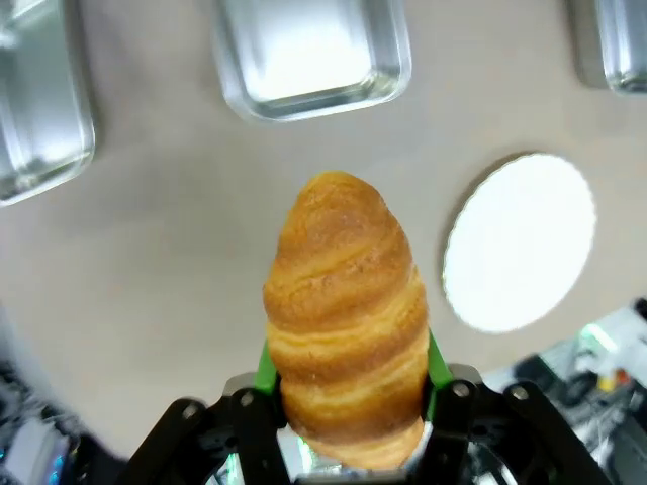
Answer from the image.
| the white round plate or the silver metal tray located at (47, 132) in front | silver metal tray |
